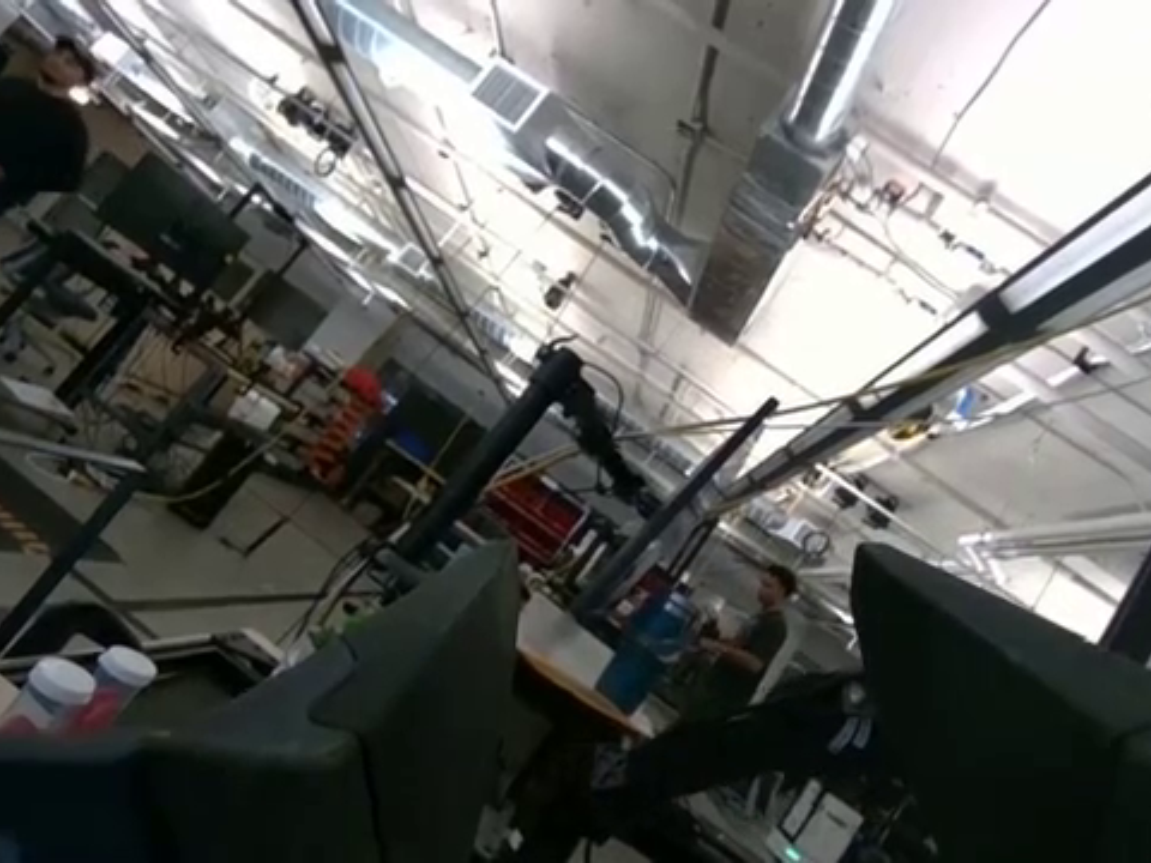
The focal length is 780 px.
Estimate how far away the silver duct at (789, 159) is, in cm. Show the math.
Actual size ≈ 23.3 cm
Opposite edges: (759, 143), (826, 180)
Size in the image = √((826 − 759)² + (180 − 143)²) = 77 px
Distance = focal length × actual size / size in the image = 780 × 23.3 / 77 = 236.0 cm
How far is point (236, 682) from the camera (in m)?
0.70
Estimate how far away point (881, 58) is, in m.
2.21
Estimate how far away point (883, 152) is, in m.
2.50
